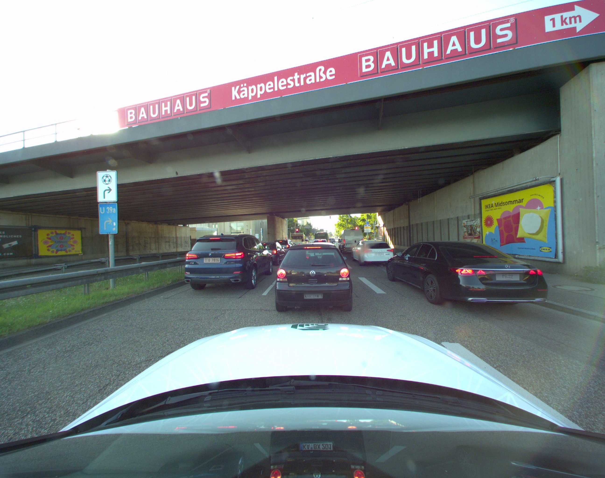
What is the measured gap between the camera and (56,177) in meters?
14.6

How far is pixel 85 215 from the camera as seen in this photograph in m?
24.9

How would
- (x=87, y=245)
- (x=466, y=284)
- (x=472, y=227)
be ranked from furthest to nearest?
(x=87, y=245) → (x=472, y=227) → (x=466, y=284)

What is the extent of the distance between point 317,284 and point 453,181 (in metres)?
14.7

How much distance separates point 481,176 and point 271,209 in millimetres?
19615

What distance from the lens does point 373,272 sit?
10.2m

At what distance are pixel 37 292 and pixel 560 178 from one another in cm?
1392

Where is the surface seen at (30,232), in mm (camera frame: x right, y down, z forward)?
(-24965, -497, 20485)

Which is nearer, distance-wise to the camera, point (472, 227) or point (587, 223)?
point (587, 223)

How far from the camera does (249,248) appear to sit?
261 inches

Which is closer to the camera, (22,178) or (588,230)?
(588,230)

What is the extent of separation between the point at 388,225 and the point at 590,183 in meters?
23.2

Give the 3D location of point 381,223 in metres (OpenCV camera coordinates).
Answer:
(10.53, -1.92, 31.99)

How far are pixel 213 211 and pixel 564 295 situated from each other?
1051 inches

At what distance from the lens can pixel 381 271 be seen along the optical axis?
10656 millimetres

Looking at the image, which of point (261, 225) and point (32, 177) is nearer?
point (32, 177)

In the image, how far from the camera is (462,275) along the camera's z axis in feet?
14.7

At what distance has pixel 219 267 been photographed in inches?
253

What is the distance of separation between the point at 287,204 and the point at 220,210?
7.83 meters

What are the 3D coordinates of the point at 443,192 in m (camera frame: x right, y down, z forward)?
(9.03, -2.95, 14.91)

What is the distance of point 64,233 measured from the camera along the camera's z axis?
23041 millimetres

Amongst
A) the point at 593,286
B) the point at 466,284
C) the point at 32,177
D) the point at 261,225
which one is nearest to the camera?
the point at 466,284

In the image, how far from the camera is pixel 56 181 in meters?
14.5
